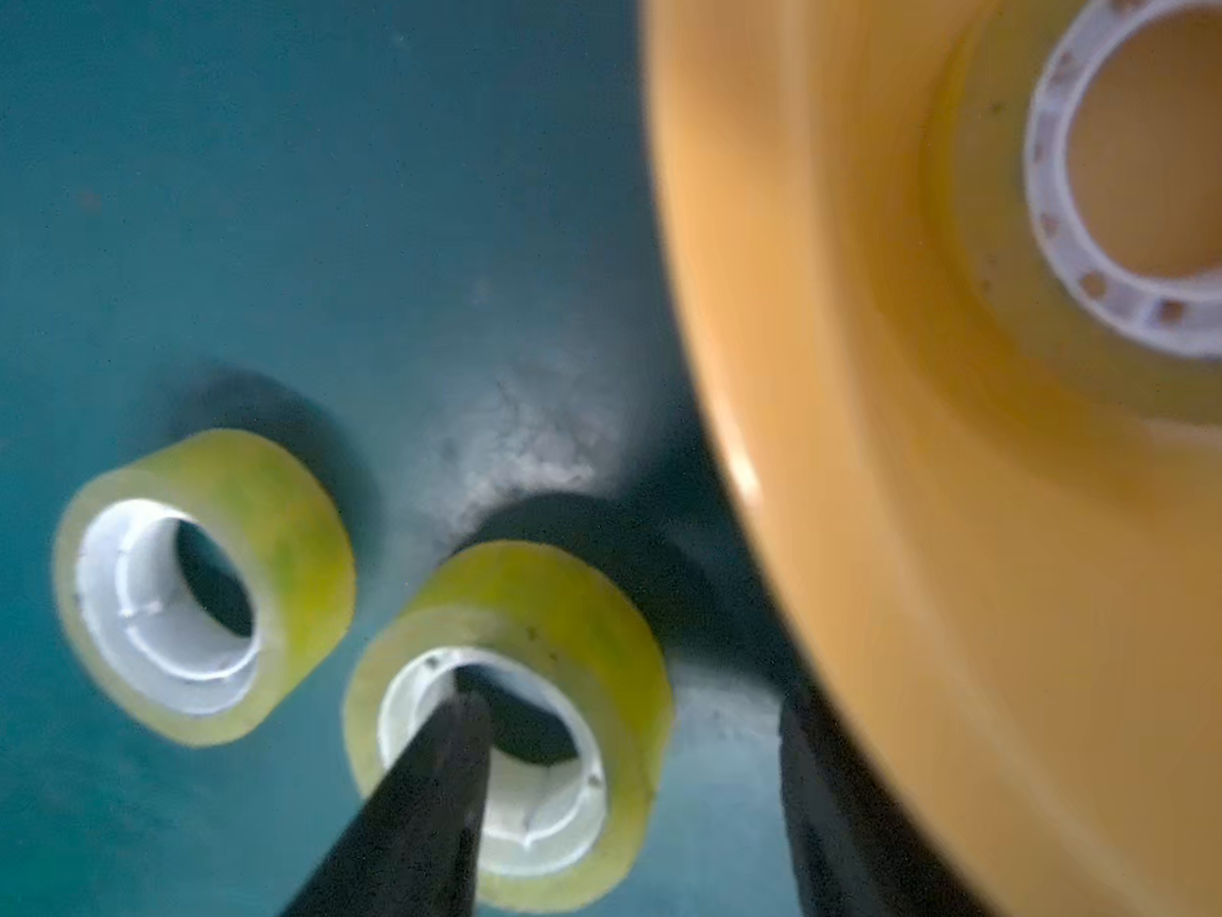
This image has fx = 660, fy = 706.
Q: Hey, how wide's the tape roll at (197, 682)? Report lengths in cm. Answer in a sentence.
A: I'd say 5.0 cm.
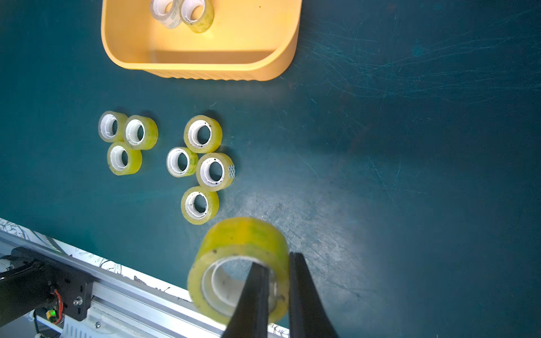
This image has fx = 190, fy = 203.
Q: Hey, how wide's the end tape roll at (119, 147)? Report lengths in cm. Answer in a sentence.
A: I'd say 5.1 cm.
